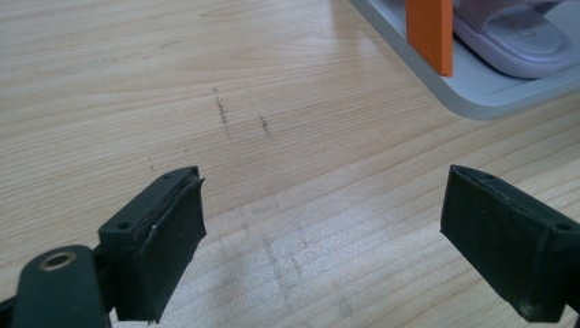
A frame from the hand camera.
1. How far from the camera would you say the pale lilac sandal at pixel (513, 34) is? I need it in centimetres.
I'd estimate 17.7 cm.
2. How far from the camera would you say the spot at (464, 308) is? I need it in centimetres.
I'd estimate 12.2 cm.
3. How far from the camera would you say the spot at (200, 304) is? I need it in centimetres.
I'd estimate 12.1 cm.
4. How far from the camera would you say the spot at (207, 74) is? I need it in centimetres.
I'd estimate 19.0 cm.
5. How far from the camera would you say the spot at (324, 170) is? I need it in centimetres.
I'd estimate 15.5 cm.
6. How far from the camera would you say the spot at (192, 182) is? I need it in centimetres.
I'd estimate 8.8 cm.
